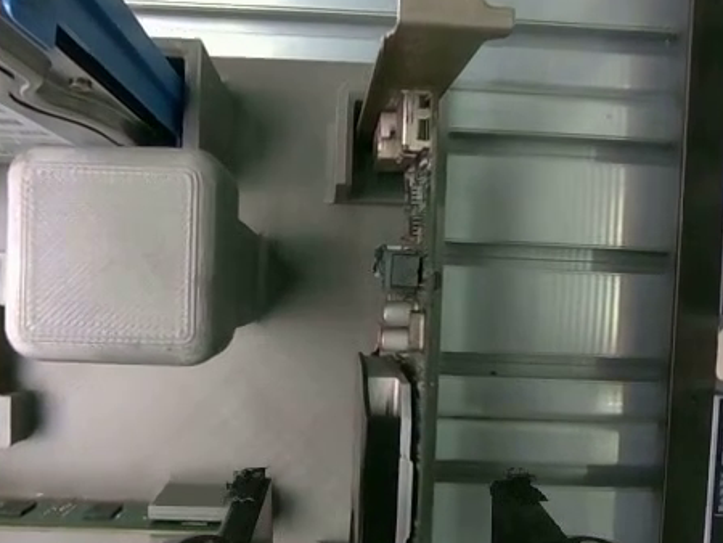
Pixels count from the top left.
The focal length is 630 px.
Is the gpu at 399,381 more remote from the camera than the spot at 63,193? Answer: Yes.
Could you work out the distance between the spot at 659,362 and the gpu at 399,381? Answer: Best guess: 0.127 m.
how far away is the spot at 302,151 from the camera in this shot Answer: Approximately 0.223 m.
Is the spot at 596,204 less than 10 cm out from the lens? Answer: No.
